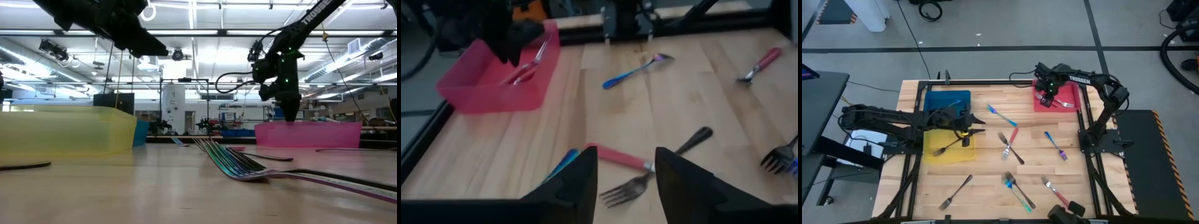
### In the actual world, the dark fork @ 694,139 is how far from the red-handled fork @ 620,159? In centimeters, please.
11.6

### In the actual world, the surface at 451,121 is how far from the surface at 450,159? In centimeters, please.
10.1

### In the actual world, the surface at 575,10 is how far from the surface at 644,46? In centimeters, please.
248.1

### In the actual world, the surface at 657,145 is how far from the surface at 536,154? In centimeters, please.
18.8

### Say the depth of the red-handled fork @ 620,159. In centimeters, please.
33.3

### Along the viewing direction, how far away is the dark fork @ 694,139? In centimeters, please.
34.4

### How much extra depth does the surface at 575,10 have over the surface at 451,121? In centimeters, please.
233.4

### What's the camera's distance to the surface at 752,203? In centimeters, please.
5.8

